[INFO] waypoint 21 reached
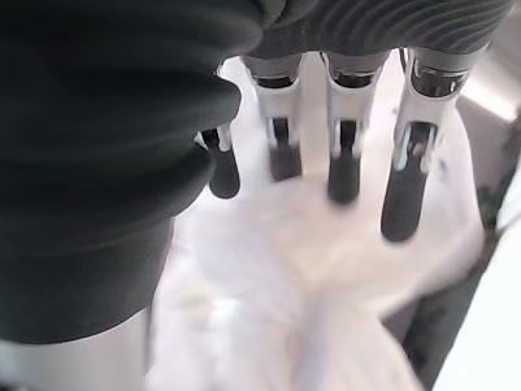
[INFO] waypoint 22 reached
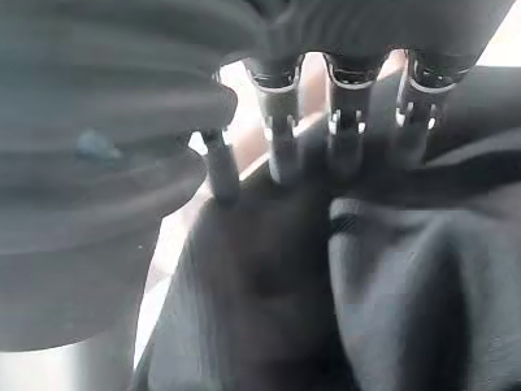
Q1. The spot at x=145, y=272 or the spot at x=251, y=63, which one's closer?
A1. the spot at x=145, y=272

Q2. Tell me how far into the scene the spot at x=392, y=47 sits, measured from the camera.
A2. 0.083 m

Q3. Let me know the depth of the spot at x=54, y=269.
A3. 0.065 m

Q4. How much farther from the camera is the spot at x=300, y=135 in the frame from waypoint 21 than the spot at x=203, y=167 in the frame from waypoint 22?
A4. 0.085 m

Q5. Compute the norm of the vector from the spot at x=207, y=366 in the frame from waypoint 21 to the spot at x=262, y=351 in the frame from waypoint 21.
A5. 0.018 m

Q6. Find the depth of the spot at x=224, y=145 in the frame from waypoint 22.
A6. 0.116 m

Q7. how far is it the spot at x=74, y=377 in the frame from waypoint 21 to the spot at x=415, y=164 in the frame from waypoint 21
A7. 0.098 m

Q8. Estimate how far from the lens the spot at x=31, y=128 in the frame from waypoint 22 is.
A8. 0.054 m

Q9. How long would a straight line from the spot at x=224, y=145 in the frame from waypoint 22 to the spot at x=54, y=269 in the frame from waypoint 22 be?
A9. 0.060 m

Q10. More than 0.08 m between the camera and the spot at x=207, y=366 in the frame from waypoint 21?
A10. yes

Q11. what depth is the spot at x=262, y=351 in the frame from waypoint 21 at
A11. 0.123 m

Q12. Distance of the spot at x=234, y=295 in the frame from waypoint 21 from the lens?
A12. 0.133 m

